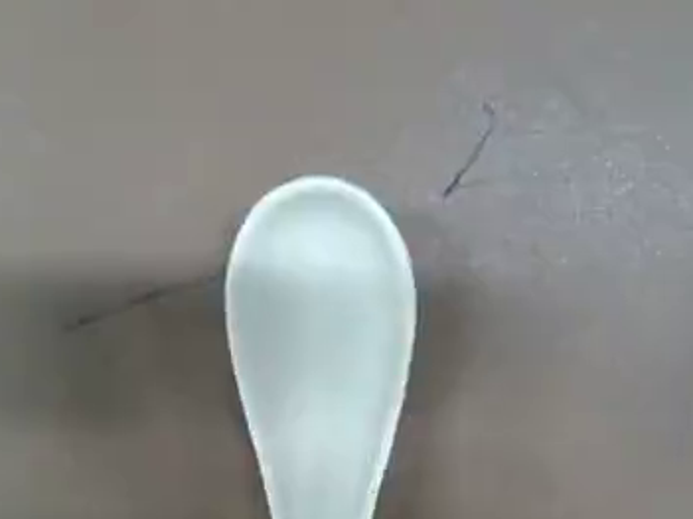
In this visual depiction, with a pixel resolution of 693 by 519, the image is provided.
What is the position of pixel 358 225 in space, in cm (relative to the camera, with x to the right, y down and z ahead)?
(0.2, -0.6, 13.7)

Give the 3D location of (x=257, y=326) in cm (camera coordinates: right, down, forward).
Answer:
(-1.6, 1.2, 14.0)

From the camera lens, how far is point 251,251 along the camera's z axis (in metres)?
0.14

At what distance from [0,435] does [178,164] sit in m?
0.07

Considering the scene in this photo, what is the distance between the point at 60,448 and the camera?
0.16 meters

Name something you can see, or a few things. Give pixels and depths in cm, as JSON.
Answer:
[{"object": "spoon", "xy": [320, 352], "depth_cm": 13.9}]

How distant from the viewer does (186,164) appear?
16.0cm

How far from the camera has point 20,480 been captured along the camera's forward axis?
162 mm

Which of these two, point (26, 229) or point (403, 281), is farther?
point (26, 229)

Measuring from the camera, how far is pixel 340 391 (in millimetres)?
140

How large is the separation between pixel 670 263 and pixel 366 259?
6.4 cm

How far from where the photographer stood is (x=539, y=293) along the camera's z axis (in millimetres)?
154

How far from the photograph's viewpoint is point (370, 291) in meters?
0.14

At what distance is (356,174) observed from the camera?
0.515 feet

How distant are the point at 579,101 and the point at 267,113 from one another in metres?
0.06

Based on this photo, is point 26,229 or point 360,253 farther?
point 26,229

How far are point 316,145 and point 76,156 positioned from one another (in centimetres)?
5.0
